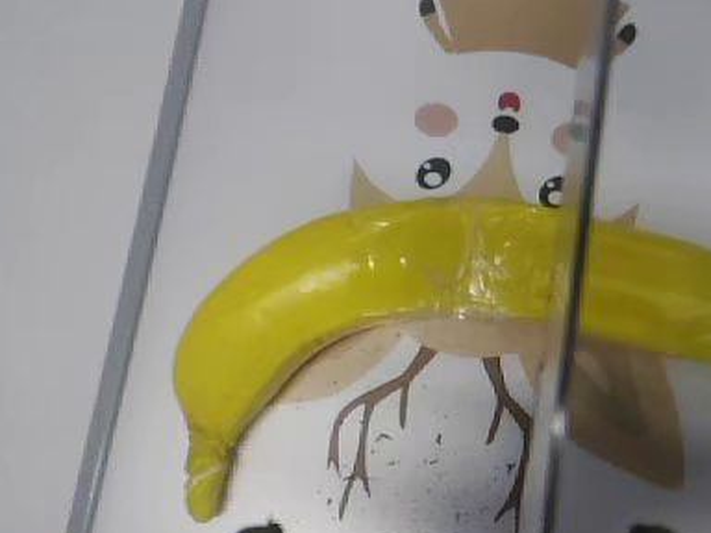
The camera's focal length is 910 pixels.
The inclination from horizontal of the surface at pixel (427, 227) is 21°.
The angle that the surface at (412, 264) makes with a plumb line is 86°.
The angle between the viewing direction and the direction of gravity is 14°.
